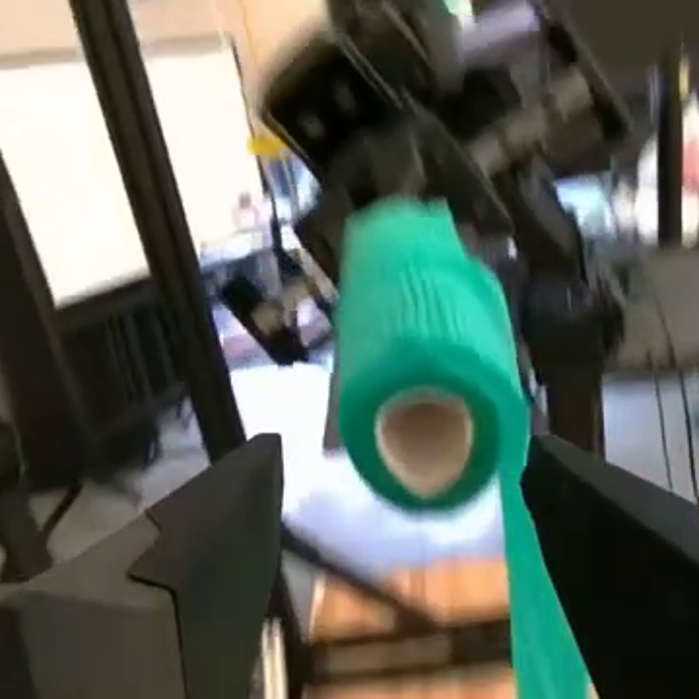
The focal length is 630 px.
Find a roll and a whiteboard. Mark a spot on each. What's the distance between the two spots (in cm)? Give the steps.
Roll: at (432, 400), depth ≈ 11.9 cm
Whiteboard: at (39, 98), depth ≈ 244.9 cm
Difference in the image plane ≈ 160.5 cm
Depth difference = 244.9 - 11.9 = 233.0 cm
Total distance = √(difference in the image plane² + depth difference²) = √(160.5² + 233.0²) = 282.9 cm
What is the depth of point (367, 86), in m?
0.26
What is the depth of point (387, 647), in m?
0.77
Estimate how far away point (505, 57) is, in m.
0.25
